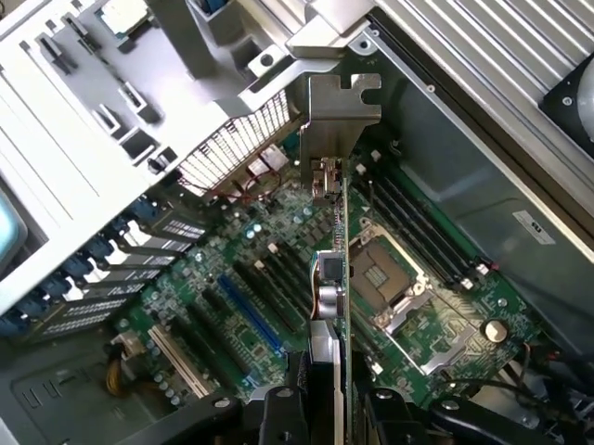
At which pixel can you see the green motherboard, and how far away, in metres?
(251, 288), 0.357 metres

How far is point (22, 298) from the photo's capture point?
0.804 feet

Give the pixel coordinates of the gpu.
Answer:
(327, 288)

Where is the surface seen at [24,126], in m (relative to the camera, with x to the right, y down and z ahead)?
(-0.321, -0.119, 0.427)

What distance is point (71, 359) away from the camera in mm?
300

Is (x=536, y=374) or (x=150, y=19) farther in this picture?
(x=150, y=19)

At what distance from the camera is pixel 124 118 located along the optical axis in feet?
1.331

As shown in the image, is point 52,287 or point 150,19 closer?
point 52,287

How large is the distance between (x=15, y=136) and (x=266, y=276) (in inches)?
13.62

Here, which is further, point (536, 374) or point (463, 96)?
point (536, 374)

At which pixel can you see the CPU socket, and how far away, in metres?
[385,273], 0.356 metres

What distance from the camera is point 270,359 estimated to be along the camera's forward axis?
0.355 m

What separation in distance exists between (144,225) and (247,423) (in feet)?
0.675

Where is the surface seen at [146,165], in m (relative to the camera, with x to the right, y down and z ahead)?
(-0.094, -0.038, 0.227)

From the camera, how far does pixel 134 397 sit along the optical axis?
0.328 metres

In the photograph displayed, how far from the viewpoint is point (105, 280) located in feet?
0.932

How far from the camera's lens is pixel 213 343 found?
36.0 cm

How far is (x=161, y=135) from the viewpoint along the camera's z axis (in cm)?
40.5

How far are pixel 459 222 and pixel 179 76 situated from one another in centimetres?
33.9

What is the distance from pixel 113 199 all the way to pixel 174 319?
0.172m
